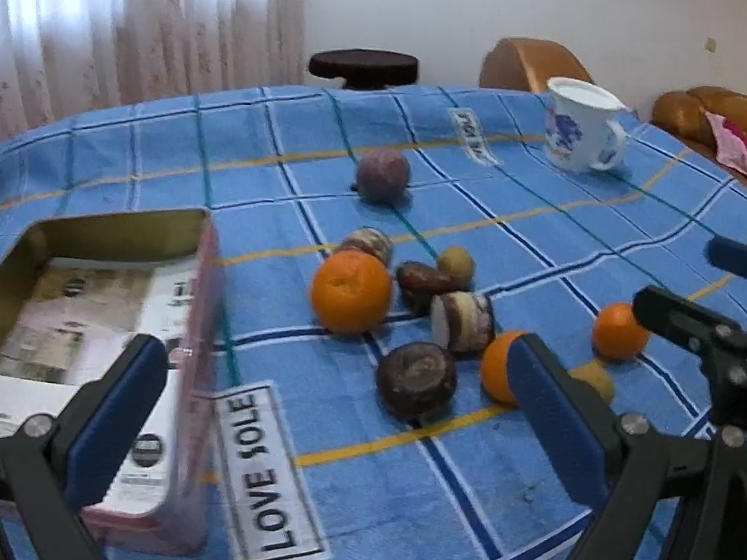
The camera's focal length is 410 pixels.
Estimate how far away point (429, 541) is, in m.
0.122
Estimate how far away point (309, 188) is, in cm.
38.0
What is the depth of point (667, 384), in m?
0.170
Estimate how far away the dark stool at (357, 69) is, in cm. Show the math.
Real size: about 57.8 cm
Edge pixels: (308, 69), (418, 69)
Apparent size = 418 - 308 = 110 px
Distance from the camera = focal length * real size / apparent size = 410 * 57.8 / 110 = 215.4 cm
